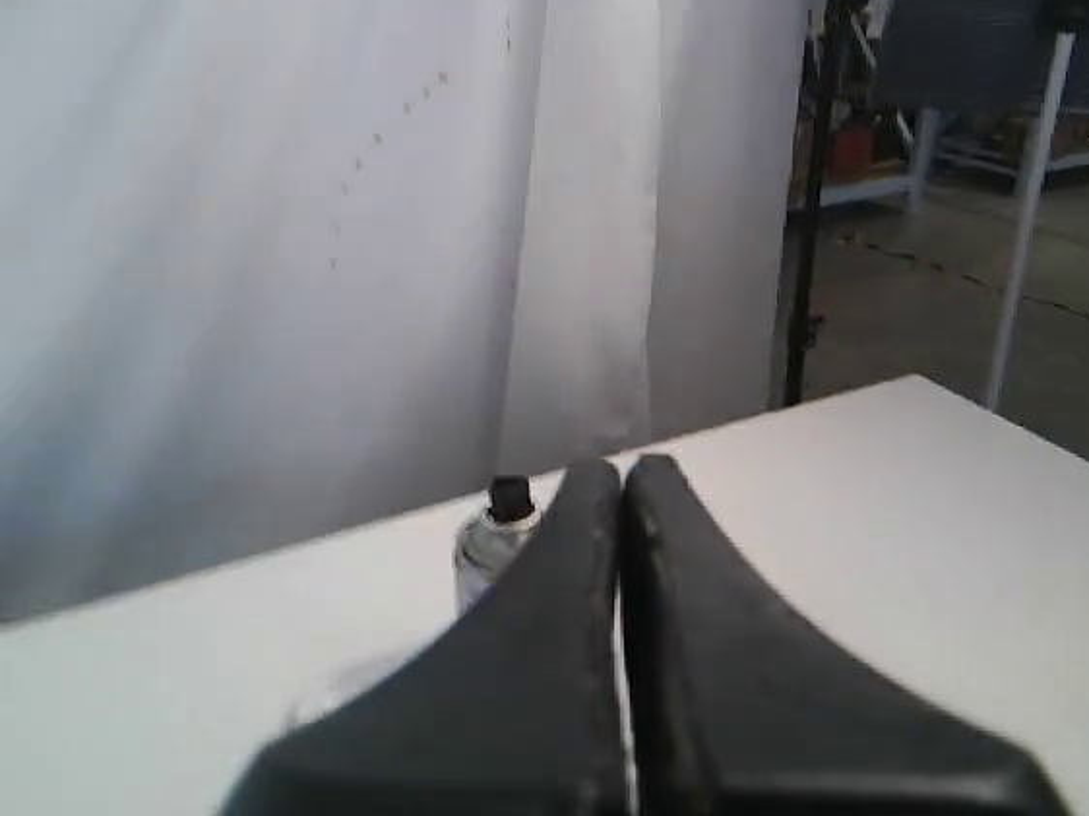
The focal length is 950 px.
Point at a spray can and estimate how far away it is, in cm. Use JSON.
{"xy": [495, 547], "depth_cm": 48.7}
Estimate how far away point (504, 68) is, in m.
0.874
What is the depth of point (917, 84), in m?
1.024
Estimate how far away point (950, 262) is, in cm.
359.6
